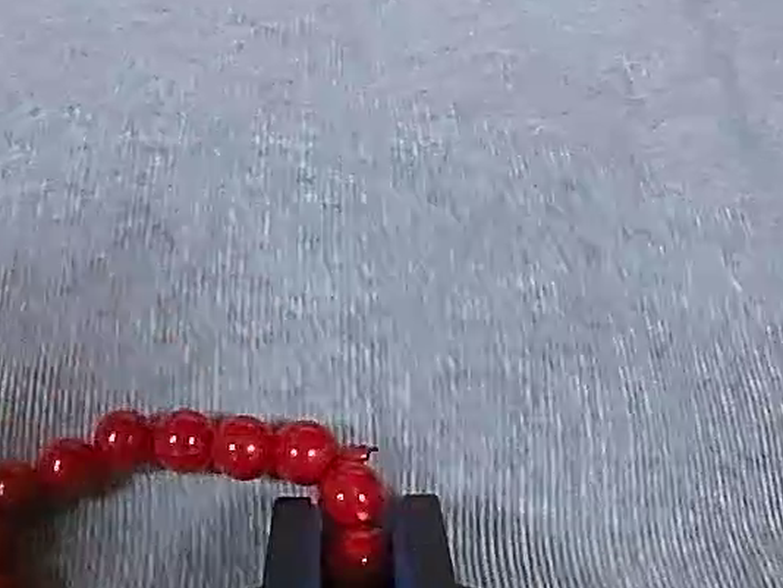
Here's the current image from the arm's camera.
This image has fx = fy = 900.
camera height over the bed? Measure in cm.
It's 11.7cm up.
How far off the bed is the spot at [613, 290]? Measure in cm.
It's 0.0cm up.
